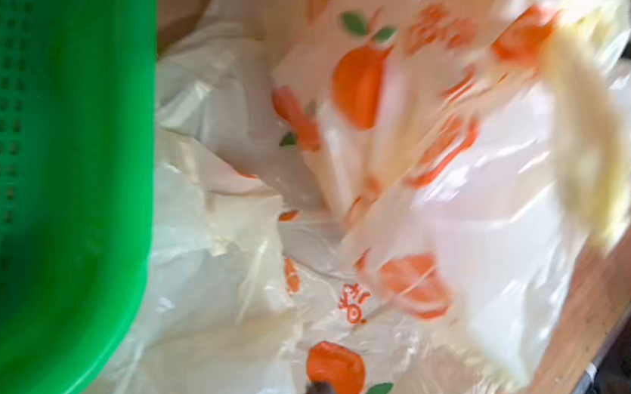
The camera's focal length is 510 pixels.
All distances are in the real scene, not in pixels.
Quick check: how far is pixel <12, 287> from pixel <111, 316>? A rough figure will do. about 10 cm
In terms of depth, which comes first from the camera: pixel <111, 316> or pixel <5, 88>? pixel <111, 316>
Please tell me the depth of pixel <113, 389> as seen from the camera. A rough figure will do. about 29 cm
